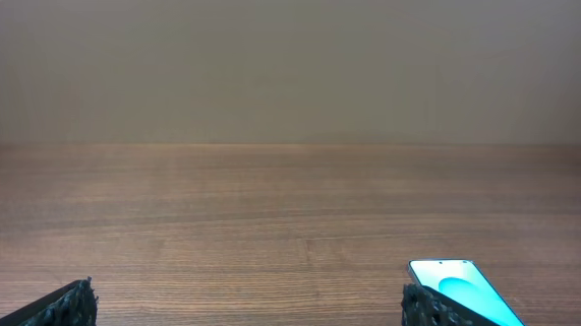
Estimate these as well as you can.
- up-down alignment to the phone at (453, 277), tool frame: Down by 0.16 m.
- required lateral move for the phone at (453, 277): Right.
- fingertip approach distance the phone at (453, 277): 0.18 m.
